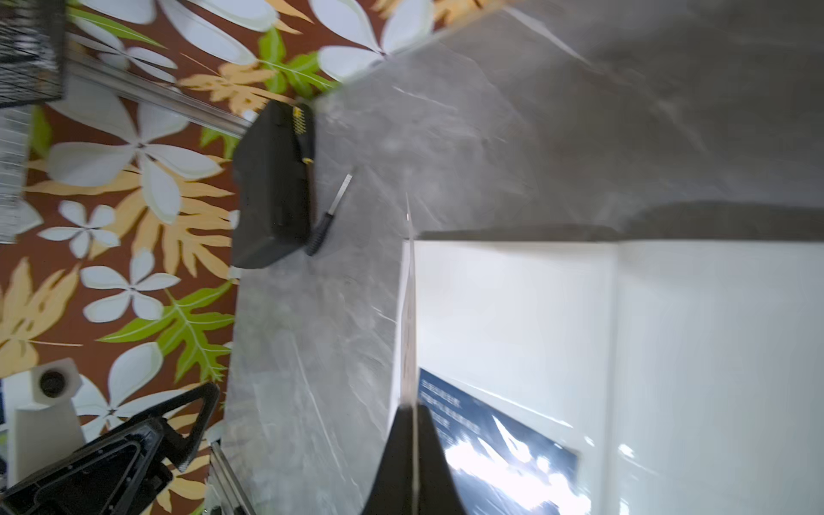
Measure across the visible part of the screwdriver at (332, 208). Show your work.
Real span ≈ 13.4 cm
Opposite edges: (307, 254), (351, 174)
Span in the image = √((351 − 307)² + (254 − 174)²) = 91 px
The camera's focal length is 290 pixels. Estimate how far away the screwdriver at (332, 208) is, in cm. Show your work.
Distance from the camera = focal length × real span ÷ span in the image = 290 × 13.4 ÷ 91 = 42.7 cm
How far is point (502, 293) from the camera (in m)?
0.23
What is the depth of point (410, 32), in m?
0.36
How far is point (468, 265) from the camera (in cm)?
25.9
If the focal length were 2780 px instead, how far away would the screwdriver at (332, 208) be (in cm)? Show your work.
Distance from the camera = focal length × real span ÷ span in the image = 2780 × 13.4 ÷ 91 = 409.4 cm
